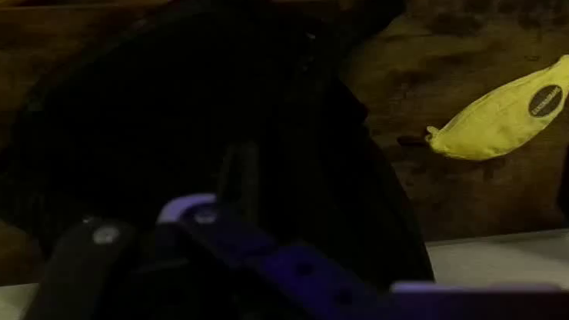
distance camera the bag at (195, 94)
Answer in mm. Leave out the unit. 612
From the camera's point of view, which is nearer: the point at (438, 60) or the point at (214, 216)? point at (214, 216)
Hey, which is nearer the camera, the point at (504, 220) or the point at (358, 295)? point at (358, 295)
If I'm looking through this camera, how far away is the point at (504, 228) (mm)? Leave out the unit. 823
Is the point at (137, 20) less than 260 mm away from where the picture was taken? No
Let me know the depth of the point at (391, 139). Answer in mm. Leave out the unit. 748
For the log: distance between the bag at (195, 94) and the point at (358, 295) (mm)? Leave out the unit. 543
